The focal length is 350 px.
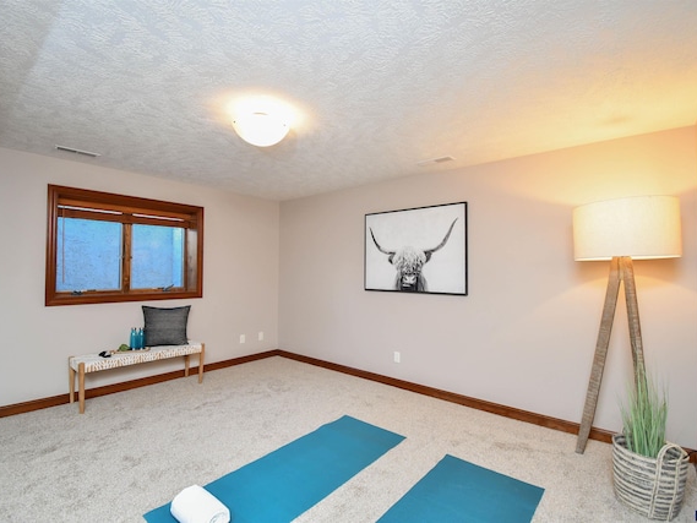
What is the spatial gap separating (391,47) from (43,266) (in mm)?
3670

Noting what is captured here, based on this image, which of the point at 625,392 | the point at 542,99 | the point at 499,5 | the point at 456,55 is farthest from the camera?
the point at 625,392

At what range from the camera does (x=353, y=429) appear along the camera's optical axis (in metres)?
2.92

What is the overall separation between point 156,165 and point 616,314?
4.38m

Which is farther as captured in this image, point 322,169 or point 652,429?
point 322,169

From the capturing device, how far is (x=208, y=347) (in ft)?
14.8

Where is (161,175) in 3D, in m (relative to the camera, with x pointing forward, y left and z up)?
(3.97, 2.15, 0.98)

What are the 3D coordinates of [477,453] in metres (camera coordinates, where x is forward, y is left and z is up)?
(2.57, -0.93, -1.39)

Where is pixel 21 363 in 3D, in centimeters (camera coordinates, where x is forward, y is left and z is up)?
(315, 300, -93)

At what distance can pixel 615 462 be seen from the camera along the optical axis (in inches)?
83.3

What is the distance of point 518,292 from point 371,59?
7.93 feet

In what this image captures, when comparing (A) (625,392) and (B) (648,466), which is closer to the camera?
(B) (648,466)

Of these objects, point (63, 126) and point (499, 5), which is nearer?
point (499, 5)

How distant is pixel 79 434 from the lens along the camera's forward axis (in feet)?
8.92

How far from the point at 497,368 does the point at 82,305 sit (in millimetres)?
4148

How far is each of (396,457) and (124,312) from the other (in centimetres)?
321

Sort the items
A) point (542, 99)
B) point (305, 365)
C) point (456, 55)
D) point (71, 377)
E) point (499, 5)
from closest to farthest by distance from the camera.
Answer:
point (499, 5), point (456, 55), point (542, 99), point (71, 377), point (305, 365)

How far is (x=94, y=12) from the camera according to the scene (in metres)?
1.45

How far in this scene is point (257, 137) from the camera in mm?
2338

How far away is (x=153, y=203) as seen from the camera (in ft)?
13.2

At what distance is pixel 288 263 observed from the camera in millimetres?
5297

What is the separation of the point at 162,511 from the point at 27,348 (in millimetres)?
2428

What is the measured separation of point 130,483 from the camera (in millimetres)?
2113
